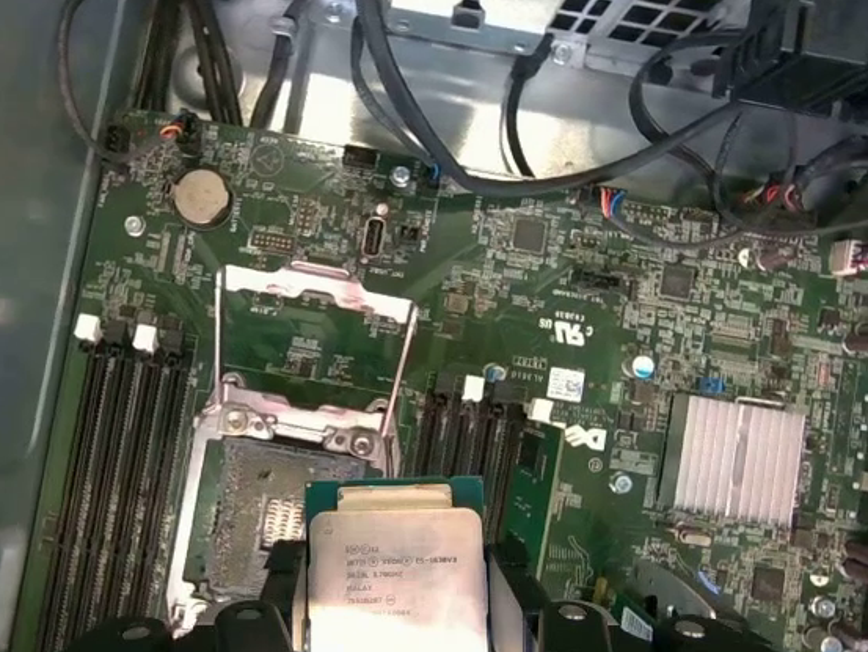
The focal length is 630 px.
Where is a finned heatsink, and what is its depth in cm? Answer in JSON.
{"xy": [733, 454], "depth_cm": 22.0}
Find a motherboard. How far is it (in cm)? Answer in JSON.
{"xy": [653, 404], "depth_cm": 23.2}
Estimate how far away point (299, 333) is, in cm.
23.1
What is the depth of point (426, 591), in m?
0.151
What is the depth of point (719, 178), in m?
0.228
